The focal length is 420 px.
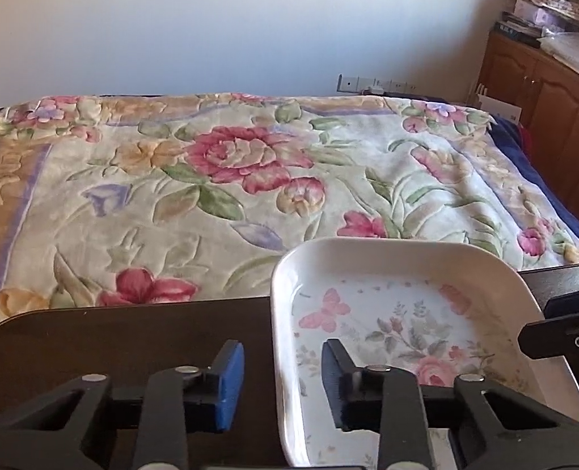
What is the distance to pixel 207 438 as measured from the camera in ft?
0.525

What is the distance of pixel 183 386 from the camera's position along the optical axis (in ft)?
0.298

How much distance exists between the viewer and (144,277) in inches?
23.46

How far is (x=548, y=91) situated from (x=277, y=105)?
1271 millimetres

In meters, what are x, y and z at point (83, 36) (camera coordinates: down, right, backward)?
(-0.875, -0.891, -1.531)

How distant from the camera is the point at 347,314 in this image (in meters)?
0.216

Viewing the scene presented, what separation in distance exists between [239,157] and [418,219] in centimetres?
39.0

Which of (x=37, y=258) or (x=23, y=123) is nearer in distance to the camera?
(x=37, y=258)

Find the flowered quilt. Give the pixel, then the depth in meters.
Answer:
(237,177), 0.824 meters

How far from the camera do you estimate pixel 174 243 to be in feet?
2.170

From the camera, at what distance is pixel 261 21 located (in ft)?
5.501

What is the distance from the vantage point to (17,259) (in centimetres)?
55.3

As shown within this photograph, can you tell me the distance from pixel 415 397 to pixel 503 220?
864 mm

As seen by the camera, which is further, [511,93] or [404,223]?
[511,93]

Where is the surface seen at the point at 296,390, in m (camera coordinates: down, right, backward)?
(0.066, 0.003, -0.171)

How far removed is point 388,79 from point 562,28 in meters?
0.951

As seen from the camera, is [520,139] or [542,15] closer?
[520,139]

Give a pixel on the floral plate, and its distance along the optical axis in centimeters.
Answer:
(401, 336), 20.9 centimeters

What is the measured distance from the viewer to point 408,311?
0.222 m
